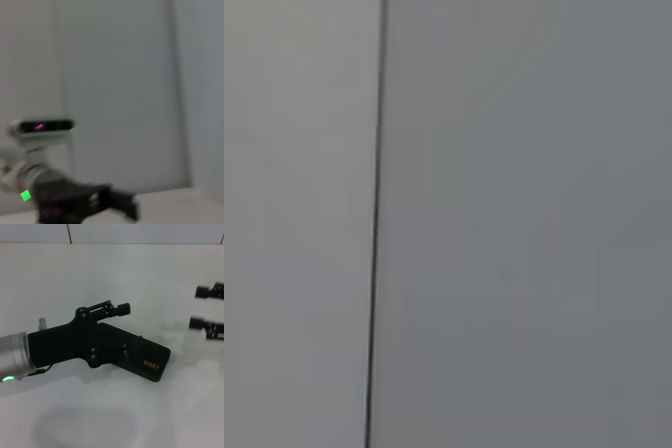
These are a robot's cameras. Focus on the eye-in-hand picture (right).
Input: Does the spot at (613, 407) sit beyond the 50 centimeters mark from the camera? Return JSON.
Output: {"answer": true}
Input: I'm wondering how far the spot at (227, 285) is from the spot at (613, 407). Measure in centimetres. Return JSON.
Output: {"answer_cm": 24.8}
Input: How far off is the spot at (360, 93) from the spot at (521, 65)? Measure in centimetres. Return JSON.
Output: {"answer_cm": 10.0}
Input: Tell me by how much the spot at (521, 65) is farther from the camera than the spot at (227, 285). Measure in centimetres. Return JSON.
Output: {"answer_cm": 13.2}
